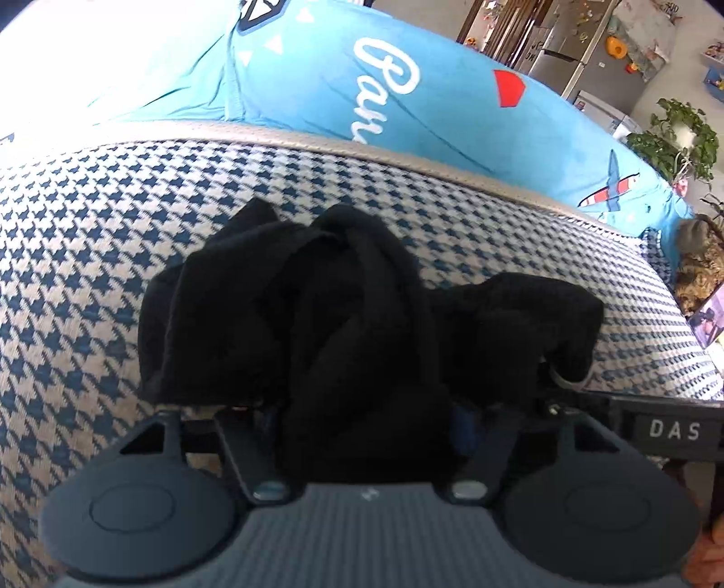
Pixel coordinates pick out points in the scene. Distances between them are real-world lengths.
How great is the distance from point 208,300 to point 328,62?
31.4cm

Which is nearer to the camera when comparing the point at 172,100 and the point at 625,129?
the point at 172,100

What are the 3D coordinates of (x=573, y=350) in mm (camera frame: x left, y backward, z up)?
(-95, -137, -18)

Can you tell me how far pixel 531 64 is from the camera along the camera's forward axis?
6.271ft

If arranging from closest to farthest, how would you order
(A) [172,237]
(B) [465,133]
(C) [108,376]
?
(C) [108,376] < (A) [172,237] < (B) [465,133]

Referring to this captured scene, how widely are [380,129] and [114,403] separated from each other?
1.202 ft

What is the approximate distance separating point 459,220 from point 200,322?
10.81 inches

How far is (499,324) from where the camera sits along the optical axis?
0.433 feet

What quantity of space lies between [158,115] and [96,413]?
0.312 m

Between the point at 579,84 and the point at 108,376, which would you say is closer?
the point at 108,376

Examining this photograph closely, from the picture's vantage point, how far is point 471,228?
31.9 centimetres

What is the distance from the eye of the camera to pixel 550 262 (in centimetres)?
34.3

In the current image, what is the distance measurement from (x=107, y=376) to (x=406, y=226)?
0.249 m

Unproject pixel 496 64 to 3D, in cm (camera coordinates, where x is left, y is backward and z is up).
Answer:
(-17.0, -33.8, 33.2)

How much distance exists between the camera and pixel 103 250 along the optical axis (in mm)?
175

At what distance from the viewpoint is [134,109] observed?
249 millimetres

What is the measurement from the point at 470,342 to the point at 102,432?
179 mm

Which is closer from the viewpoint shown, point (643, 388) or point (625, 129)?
point (643, 388)

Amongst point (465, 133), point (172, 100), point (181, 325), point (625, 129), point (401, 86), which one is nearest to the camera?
point (181, 325)

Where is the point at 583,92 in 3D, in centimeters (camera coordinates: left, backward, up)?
(-135.3, -146.9, 139.6)

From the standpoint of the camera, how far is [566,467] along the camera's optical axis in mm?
60

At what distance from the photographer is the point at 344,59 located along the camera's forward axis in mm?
289

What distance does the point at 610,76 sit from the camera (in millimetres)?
1356
